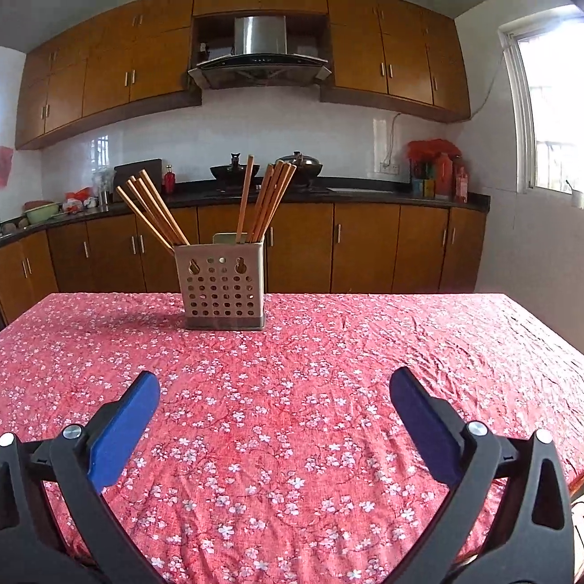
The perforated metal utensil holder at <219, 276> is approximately 5 inches in width.
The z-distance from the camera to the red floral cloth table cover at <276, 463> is 9 inches.
